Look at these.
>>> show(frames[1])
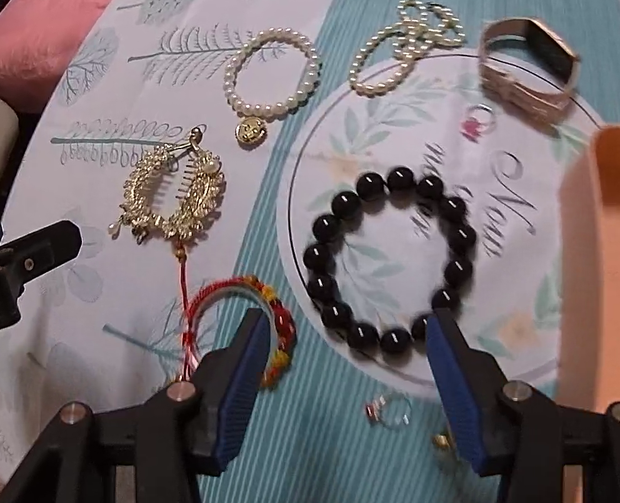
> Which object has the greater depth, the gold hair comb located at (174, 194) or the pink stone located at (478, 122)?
The gold hair comb
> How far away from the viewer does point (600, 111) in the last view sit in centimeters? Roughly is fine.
17cm
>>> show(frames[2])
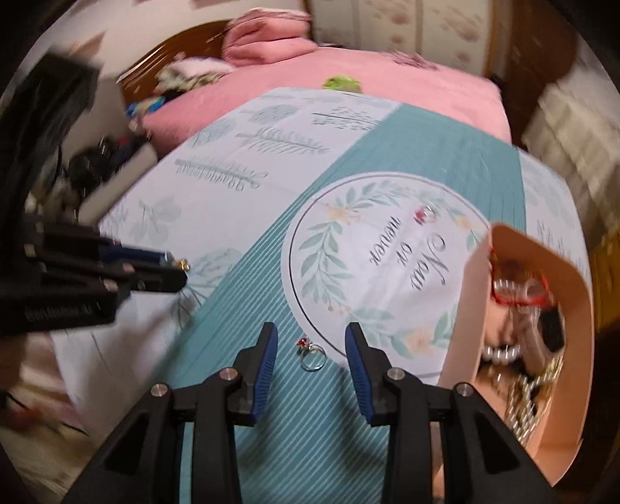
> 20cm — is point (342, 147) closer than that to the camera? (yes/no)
No
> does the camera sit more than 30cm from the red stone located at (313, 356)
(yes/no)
No
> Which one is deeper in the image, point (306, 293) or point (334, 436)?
Point (306, 293)
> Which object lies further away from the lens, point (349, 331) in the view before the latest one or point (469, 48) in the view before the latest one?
Point (469, 48) in the view before the latest one
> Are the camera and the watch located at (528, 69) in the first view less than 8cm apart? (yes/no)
No
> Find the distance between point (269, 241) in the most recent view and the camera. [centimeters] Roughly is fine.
20cm
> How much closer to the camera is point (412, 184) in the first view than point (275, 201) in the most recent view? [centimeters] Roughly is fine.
4cm
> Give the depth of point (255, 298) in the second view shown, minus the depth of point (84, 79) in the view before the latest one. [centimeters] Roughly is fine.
-13cm
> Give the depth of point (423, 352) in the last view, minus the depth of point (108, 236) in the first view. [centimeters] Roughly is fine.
-10cm
